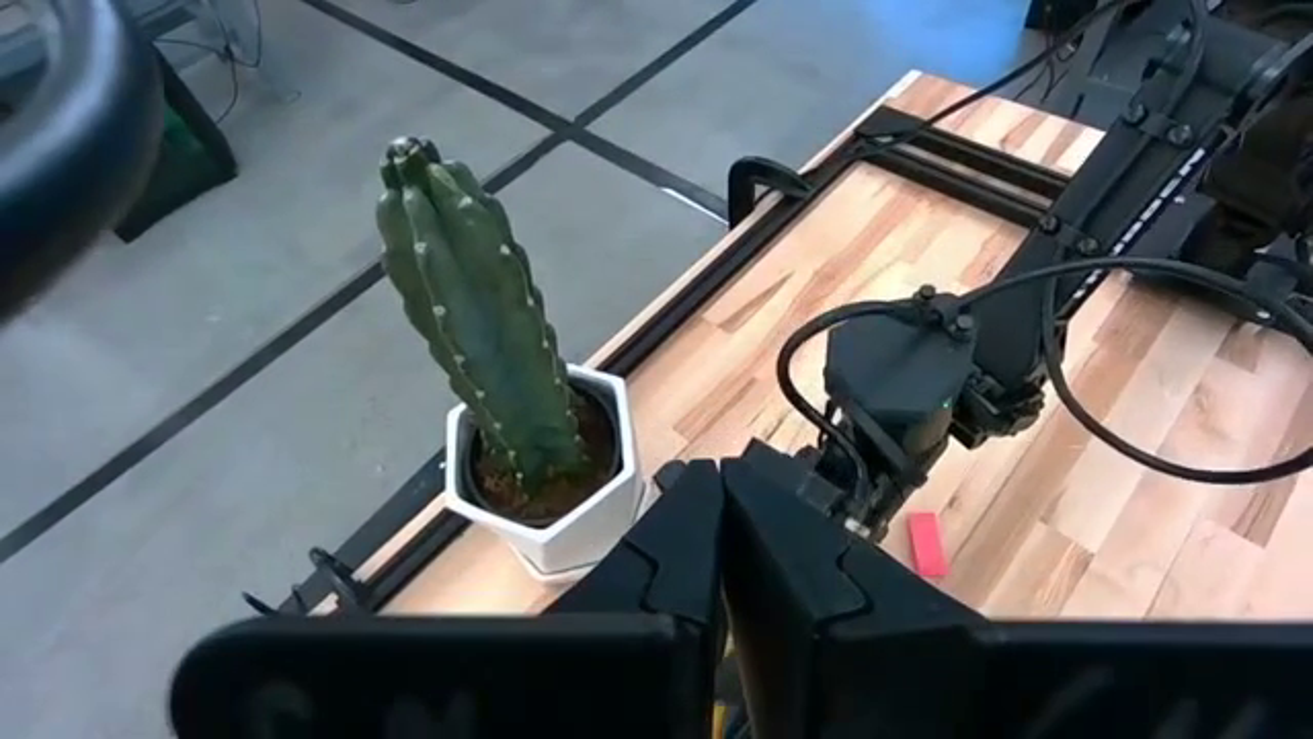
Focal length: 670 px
### Which direction, right or left from the camera's perspective, does the pink eraser travel if someone pushes it directly away from the cactus?
right

### Seen through the back of a slide of this image, which side holds the pink eraser, left or right?
left

### Suppose the lens faces south horizontally: is the cactus more to the west or east of the image centre?
east

